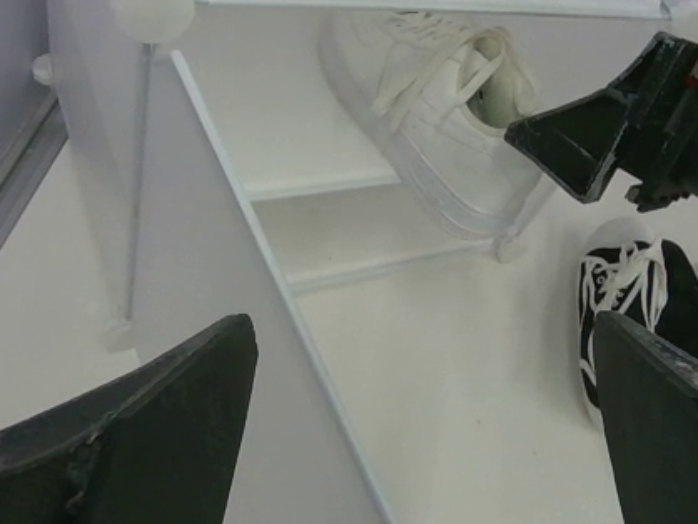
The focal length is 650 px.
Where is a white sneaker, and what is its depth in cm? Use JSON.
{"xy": [433, 85], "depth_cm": 46.7}
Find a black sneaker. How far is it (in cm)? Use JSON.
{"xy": [638, 276], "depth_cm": 67.2}
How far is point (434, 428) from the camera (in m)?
0.586
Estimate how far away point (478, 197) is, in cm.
48.2
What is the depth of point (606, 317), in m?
0.139
